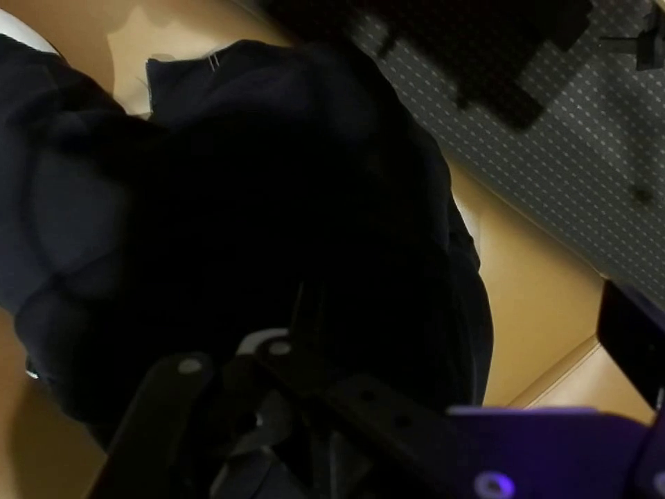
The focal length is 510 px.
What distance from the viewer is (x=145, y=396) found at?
4.00 inches

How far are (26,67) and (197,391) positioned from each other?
474mm

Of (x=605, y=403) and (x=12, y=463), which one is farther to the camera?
(x=605, y=403)

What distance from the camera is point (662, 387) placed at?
0.123 m

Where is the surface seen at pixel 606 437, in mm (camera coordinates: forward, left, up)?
(87, -49, -33)

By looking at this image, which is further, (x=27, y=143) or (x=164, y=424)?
(x=27, y=143)

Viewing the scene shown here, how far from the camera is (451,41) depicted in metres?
1.205

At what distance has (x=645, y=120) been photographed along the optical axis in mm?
1254

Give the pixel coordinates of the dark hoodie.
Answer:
[258, 208]

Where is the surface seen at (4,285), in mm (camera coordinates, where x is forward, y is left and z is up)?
(336, 205, -22)

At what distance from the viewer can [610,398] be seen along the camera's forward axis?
3.289 feet

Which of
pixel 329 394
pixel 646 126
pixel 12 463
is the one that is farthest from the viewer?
pixel 646 126

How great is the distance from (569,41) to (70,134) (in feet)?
3.896

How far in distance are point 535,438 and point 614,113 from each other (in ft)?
4.604

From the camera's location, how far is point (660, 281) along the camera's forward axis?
141.9cm

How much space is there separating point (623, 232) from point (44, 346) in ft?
4.794

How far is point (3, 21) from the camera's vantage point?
22.82 inches

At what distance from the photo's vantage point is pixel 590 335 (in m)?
0.956
